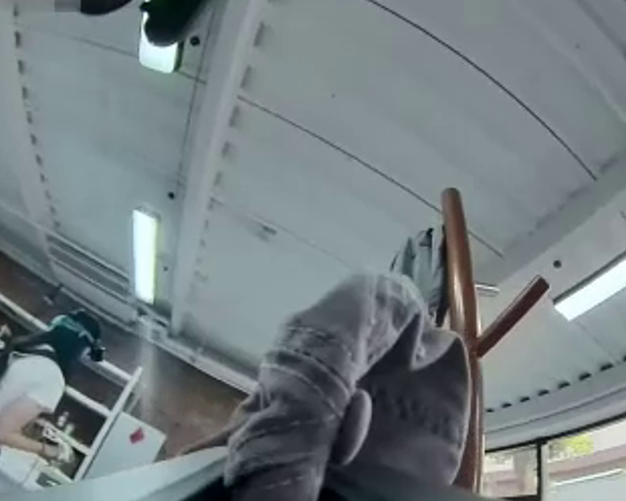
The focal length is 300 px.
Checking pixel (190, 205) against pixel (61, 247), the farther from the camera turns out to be pixel (61, 247).
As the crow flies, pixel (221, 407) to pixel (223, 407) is 0.03m.
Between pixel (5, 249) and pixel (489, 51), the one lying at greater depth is pixel (5, 249).
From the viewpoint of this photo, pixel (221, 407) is 3.56m away.
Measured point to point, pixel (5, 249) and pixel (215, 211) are 3.72m apart.
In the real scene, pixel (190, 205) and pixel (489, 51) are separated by 1.92m, point to point.
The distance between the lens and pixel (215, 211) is 2.20m.
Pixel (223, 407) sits 3.57m from the camera.
